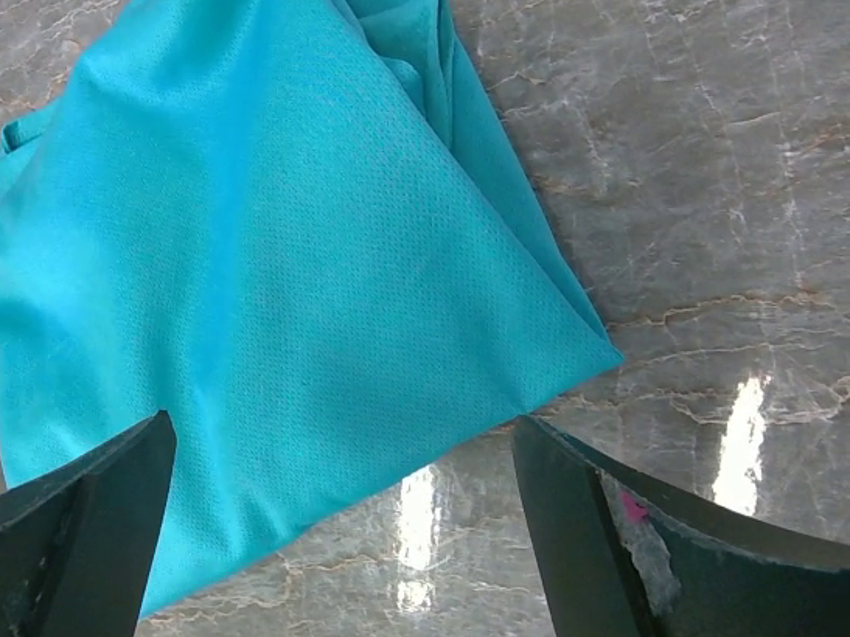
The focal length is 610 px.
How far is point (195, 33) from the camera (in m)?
0.194
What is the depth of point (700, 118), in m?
0.168
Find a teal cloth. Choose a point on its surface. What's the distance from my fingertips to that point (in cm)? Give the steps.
Where the fingertips would meet: at (342, 431), depth ≈ 14.9 cm
Teal cloth: at (268, 229), depth ≈ 18.3 cm
Forward = object depth − fingertip depth = 18.3 − 14.9 = 3.4 cm
Right of the fingertips ≈ -2.3 cm
Down from the fingertips ≈ -5.6 cm
Total distance = √(forward² + right² + down²) = √(3.4² + (-2.3)² + (-5.6)²) = 6.9 cm
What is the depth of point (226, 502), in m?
0.199
